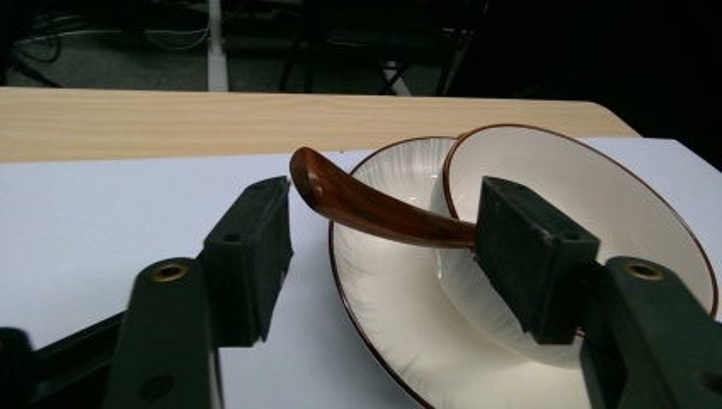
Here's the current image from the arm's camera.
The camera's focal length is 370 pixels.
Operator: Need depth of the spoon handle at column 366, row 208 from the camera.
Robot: It's 0.075 meters away.
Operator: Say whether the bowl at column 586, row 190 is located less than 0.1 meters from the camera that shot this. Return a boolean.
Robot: false
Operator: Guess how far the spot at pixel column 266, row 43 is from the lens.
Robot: Roughly 1.676 meters.
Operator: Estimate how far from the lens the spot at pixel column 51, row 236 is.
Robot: Approximately 0.168 meters.
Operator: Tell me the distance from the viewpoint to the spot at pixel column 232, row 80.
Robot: Roughly 1.422 meters.
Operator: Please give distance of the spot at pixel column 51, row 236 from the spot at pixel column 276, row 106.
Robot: It's about 0.189 meters.
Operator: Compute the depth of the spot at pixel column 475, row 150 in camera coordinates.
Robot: Depth: 0.177 meters.
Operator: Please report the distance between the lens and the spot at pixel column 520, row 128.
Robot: Looks like 0.185 meters.
